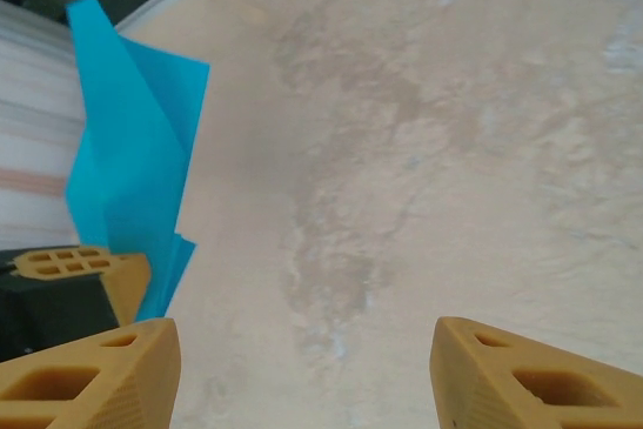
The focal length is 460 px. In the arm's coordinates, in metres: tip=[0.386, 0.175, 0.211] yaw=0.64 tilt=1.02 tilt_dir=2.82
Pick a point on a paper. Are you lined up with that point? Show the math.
Paper: at (129, 152)
Where the gripper would land if lowered vertically: (577, 329)
Offset right in the image ≈ -0.149 m
Offset up in the image ≈ 0.085 m
Image right, in the arm's axes = (cos(yaw), sin(yaw)) = (cos(0.64), sin(0.64)) = (0.802, 0.597)
Image up, in the arm's axes = (-sin(yaw), cos(yaw)) = (-0.597, 0.802)
Move = offset right · image right + offset up · image up = -0.149 · (0.802, 0.597) + 0.085 · (-0.597, 0.802) = (-0.170, -0.021) m
Goal = tip + move = (0.386, 0.175) + (-0.170, -0.021) = (0.216, 0.154) m
Distance to move = √((-0.170)² + (-0.021)²) = 0.171 m
Lined up (within 0.02 m)? 0.171 ≥ 0.02, so no
